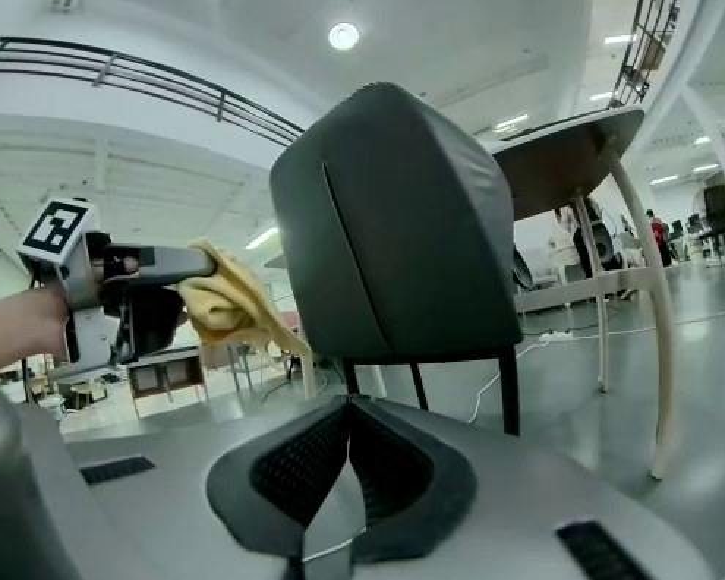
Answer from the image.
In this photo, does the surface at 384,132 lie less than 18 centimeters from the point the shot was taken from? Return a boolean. false
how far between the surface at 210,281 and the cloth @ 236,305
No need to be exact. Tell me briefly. The distance is about 4 centimeters.
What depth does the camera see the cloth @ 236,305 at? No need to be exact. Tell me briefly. Somewhere near 21 centimeters.
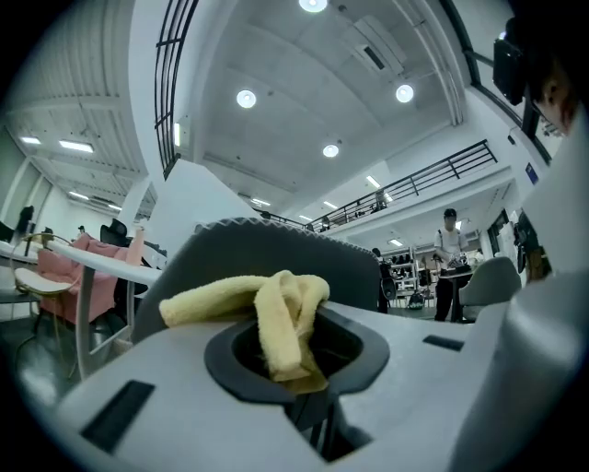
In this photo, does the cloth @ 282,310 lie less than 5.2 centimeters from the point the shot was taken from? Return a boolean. false
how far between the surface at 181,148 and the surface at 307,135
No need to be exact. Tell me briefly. The distance is about 561 centimeters.
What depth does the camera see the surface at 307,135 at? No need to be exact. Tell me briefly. Somewhere near 501 centimeters.
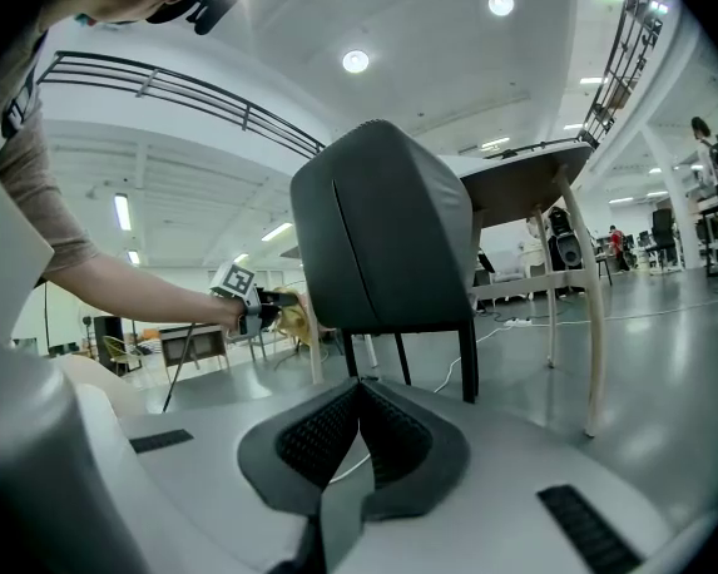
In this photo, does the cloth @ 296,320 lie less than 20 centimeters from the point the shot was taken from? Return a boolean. false
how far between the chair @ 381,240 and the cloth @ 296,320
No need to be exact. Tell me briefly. The distance is about 30 centimeters.
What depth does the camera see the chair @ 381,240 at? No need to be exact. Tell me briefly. Somewhere near 34 centimeters.
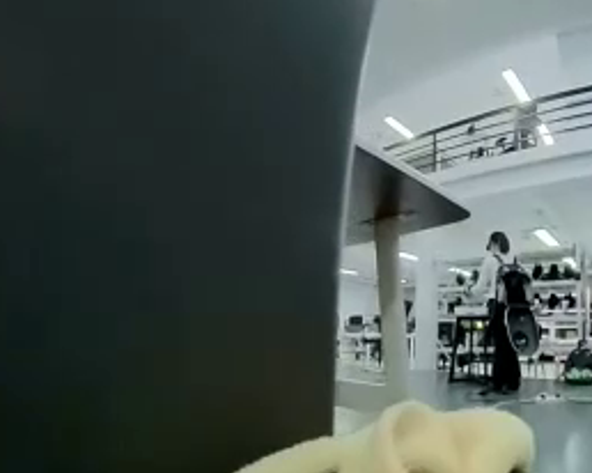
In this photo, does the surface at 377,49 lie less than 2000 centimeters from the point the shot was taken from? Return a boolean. true
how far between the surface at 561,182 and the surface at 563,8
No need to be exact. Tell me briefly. The distance is about 313 centimeters.
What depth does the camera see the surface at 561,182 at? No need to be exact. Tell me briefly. Somewhere near 336 centimeters.
